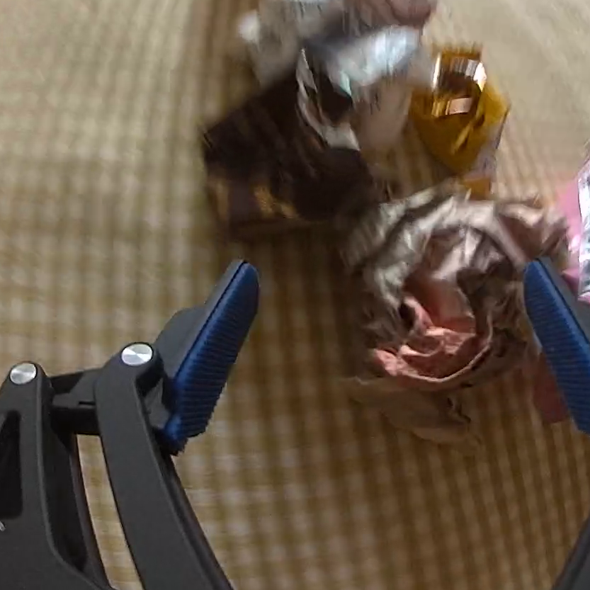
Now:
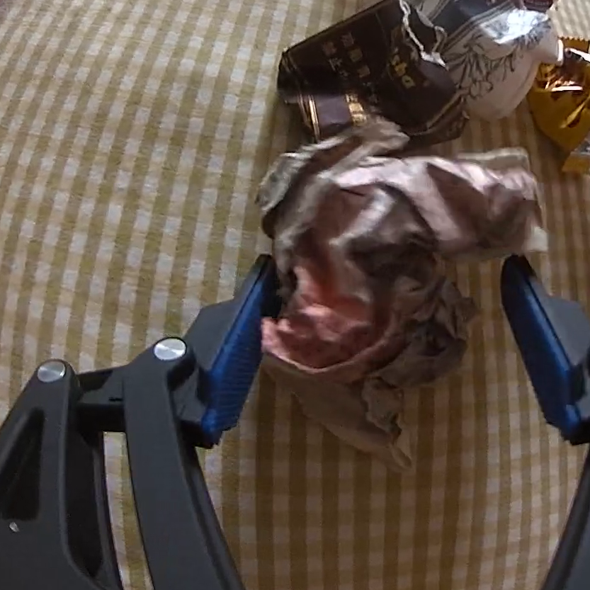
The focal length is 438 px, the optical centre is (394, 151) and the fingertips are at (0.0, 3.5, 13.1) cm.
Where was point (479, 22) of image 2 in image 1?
[343, 59]
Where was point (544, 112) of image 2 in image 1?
[433, 138]
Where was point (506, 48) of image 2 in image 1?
[370, 85]
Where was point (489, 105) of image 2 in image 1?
[365, 146]
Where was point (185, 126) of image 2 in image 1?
[66, 215]
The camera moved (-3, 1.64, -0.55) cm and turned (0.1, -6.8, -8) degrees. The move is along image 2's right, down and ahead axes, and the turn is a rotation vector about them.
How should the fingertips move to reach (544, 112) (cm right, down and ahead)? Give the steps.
Same point in image 1: (433, 138)
Lens distortion: too large to triangulate
Depth ~ 19.5 cm
Right of the camera ~ 7.0 cm
Down from the camera ~ -1.8 cm
From the fingertips = (right, down, depth) - fingertips = (7.0, -1.8, 19.5) - (0.0, 3.5, 13.1) = (7.0, -5.3, 6.4) cm
Would the fingertips close on that exact spot? no
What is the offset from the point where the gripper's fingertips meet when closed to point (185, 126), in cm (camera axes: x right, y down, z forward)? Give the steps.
Same point in image 1: (66, 215)
Lens distortion: too large to triangulate
Depth ~ 14.0 cm
Right of the camera ~ -7.3 cm
Down from the camera ~ -0.9 cm
From the fingertips = (right, down, depth) - fingertips = (-7.3, -0.9, 14.0) - (0.0, 3.5, 13.1) = (-7.3, -4.4, 0.9) cm
Would the fingertips close on that exact spot? no
